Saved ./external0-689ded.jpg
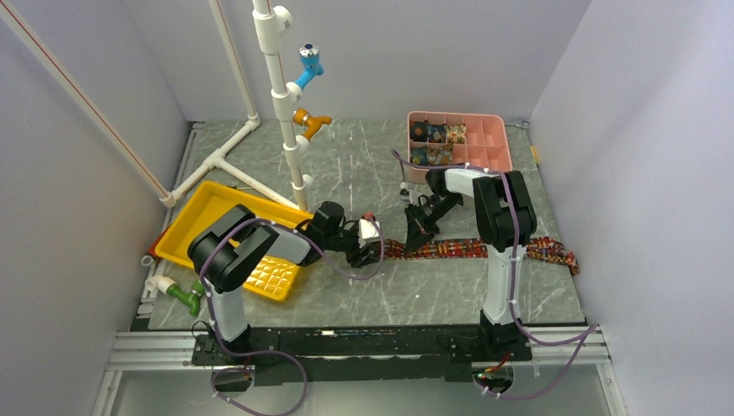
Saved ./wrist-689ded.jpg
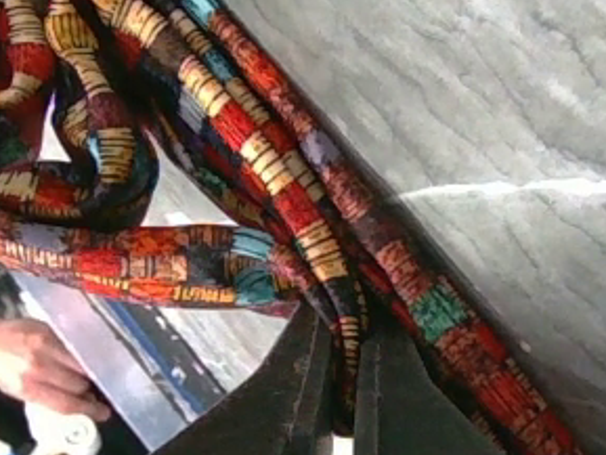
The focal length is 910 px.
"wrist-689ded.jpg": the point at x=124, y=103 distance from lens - 141 mm.
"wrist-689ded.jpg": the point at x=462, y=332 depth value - 124 mm.
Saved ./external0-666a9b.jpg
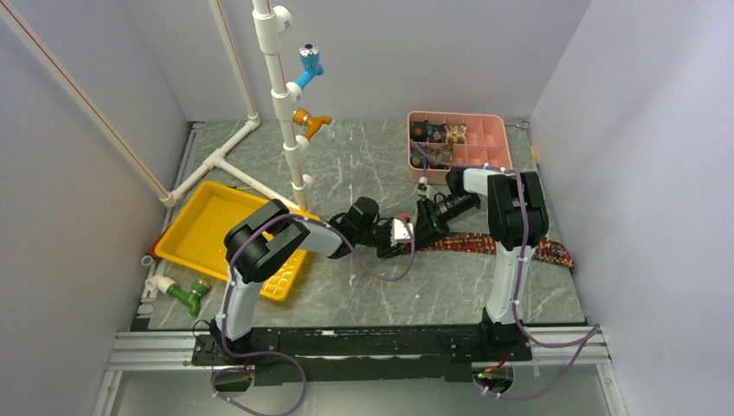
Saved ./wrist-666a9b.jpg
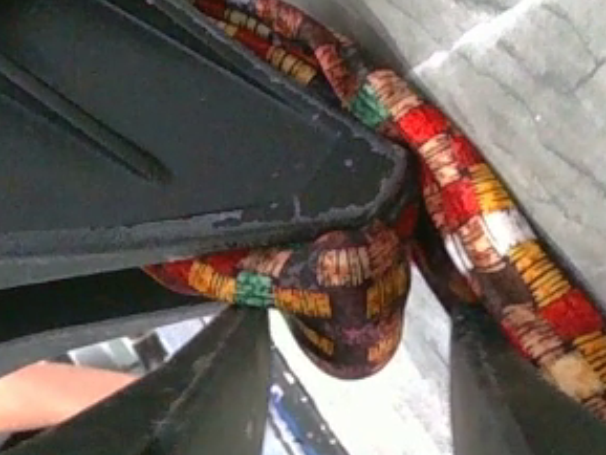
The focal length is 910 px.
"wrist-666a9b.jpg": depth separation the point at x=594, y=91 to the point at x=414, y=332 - 102 mm.
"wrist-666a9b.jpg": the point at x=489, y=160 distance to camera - 129 mm.
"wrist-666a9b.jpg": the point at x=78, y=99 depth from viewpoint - 143 mm.
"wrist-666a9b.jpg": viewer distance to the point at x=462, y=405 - 119 mm.
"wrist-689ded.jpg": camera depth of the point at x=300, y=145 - 130 mm.
